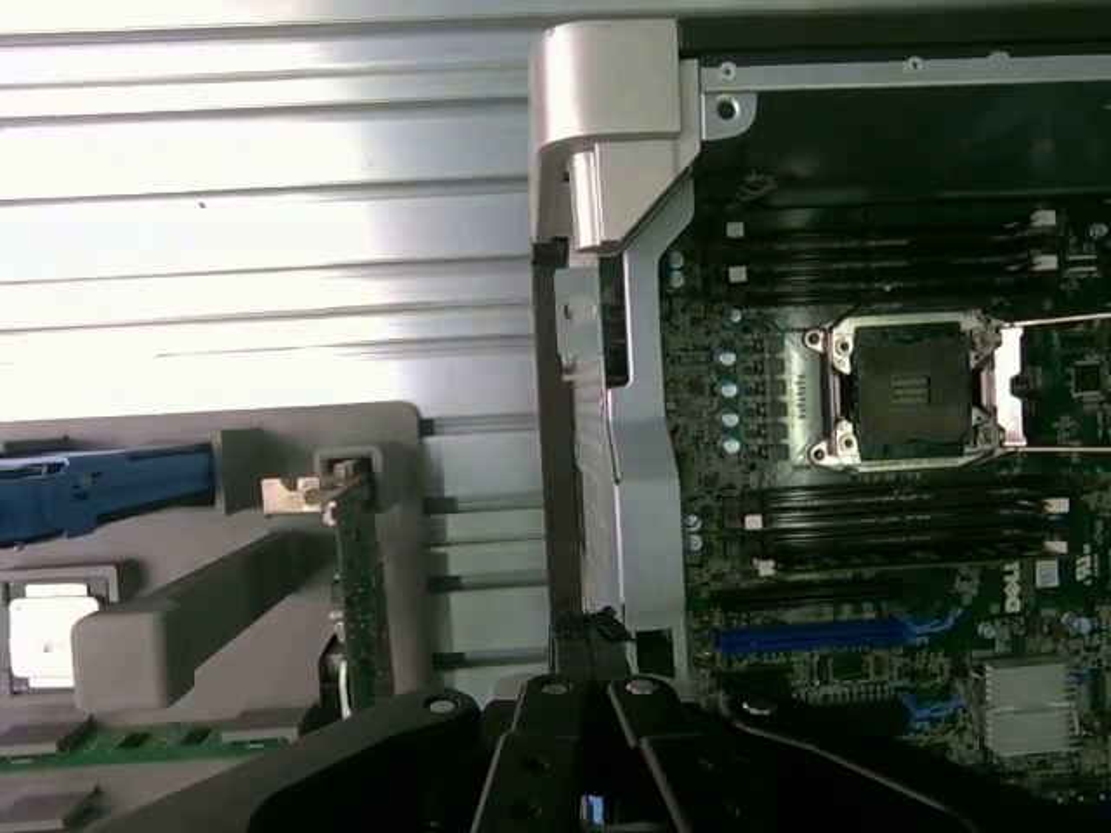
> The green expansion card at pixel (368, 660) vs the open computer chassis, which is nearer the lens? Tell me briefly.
That's the green expansion card.
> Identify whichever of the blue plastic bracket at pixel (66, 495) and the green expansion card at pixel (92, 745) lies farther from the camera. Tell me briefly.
It would be the green expansion card.
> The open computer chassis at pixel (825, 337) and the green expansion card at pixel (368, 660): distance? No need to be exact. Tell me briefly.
~255 mm
